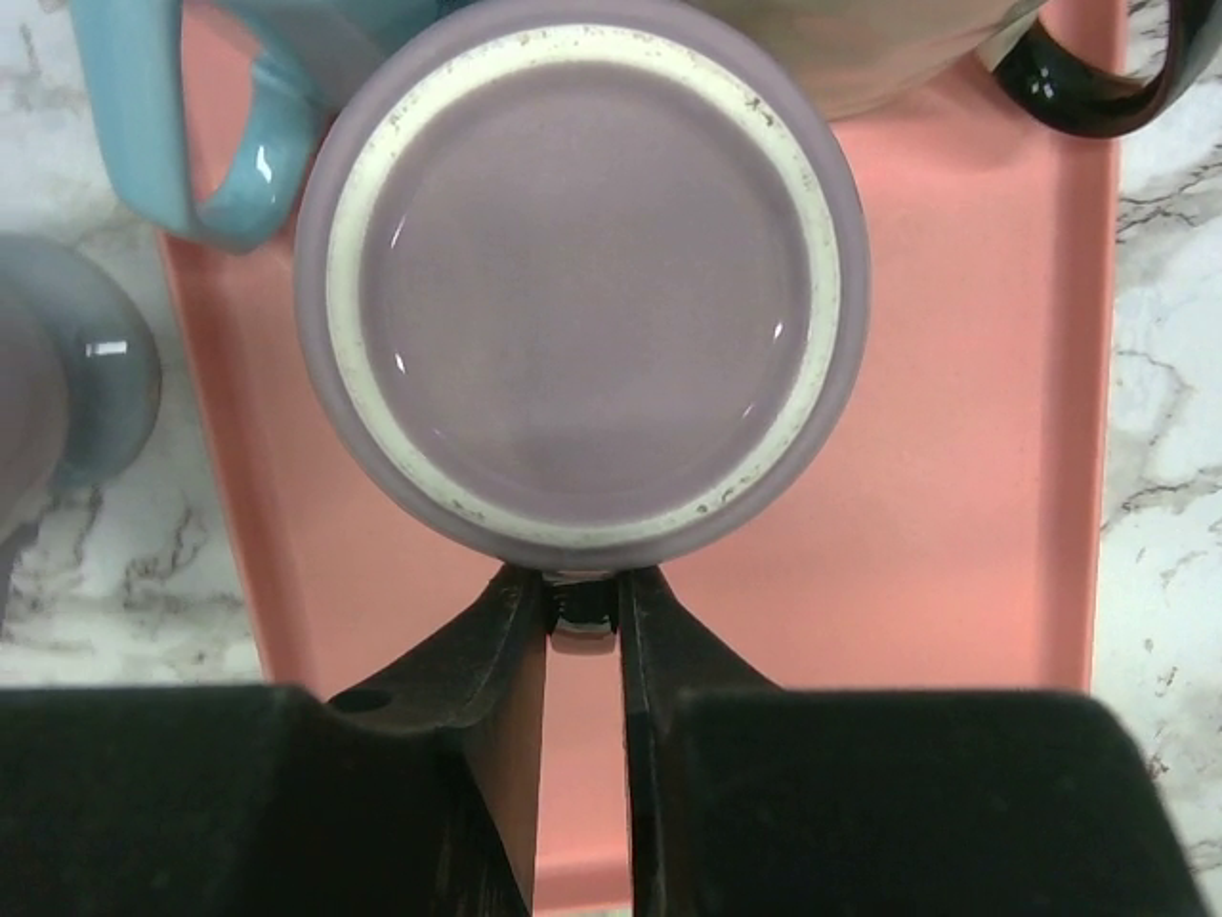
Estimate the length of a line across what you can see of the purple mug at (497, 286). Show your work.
Real size ~ 7.9 cm
Edges: (294, 286), (867, 286)
Apparent size = 867 - 294 = 573 px
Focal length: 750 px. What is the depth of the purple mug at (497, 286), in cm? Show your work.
Depth = focal length * real size / apparent size = 750 * 7.9 / 573 = 10.3 cm
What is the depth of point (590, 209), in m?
0.101
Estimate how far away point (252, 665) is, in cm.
20.9
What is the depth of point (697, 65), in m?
0.097
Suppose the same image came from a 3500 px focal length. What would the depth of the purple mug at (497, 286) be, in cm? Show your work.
Depth = focal length * real size / apparent size = 3500 * 7.9 / 573 = 48.3 cm
